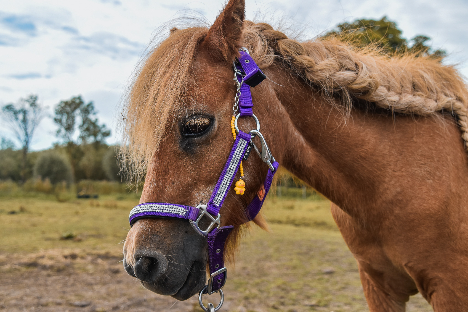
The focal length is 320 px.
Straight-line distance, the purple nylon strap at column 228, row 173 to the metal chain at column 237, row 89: 132 millimeters.
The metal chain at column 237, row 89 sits 490 millimeters from the camera.
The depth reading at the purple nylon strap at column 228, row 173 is 463 millimeters.
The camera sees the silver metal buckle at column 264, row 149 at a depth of 492 millimeters.
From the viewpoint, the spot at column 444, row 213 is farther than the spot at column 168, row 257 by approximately 75 millimeters.
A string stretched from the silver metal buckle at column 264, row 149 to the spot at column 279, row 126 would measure 59 millimeters.
